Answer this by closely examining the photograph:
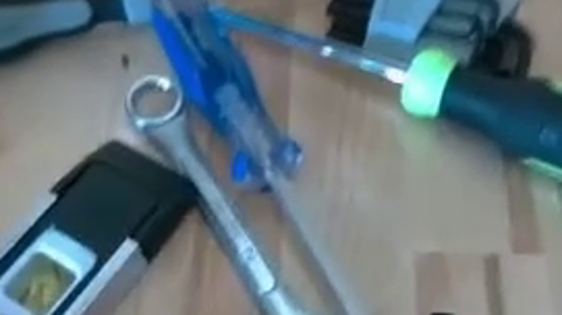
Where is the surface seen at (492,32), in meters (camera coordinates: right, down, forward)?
(0.082, -0.048, 0.264)

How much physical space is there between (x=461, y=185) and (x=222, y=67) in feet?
0.316

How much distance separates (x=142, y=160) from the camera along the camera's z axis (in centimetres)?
23.6

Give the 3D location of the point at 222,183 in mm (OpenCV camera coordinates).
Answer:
(-20, 10, 239)

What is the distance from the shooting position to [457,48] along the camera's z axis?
0.259 metres

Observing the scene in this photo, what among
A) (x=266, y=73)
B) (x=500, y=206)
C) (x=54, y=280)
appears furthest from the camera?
(x=266, y=73)

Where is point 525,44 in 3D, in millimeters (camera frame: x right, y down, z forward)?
(95, -43, 263)

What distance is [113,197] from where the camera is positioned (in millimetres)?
224

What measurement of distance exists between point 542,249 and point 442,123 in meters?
0.060

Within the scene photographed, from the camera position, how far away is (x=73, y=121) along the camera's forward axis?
26.2cm

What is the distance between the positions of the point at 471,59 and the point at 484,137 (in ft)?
0.105

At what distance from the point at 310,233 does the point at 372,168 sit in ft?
0.114

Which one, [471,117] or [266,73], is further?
[266,73]

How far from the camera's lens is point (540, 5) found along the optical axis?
28.4 cm

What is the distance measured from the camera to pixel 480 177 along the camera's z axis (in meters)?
0.236

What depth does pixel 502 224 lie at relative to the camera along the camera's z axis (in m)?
0.224

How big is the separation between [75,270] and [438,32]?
0.523 feet

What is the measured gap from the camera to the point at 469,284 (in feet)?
0.695

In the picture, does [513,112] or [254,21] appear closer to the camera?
[513,112]

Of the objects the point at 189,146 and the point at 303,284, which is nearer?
the point at 303,284

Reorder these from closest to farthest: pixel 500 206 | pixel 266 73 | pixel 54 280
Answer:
pixel 54 280 < pixel 500 206 < pixel 266 73

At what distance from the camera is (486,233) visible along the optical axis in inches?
8.77

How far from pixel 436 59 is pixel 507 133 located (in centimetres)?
3.7
